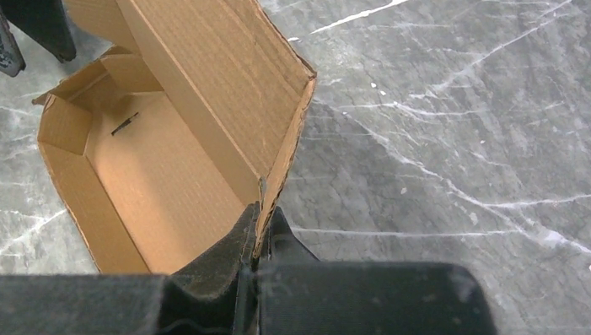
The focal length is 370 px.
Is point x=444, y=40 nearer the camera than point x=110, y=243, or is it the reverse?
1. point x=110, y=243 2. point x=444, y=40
1. point x=110, y=243
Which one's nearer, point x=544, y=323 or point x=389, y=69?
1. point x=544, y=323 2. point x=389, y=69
1. point x=544, y=323
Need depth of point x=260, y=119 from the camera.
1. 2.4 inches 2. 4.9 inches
2. 4.9 inches
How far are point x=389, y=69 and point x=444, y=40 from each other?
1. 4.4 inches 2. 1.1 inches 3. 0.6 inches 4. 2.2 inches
4. 2.2 inches
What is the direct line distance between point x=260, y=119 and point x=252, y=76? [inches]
0.6 inches
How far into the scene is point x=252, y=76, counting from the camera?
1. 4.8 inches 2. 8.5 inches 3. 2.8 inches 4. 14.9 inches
1. 4.8 inches
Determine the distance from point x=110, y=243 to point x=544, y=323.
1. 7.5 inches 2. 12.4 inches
2. 12.4 inches
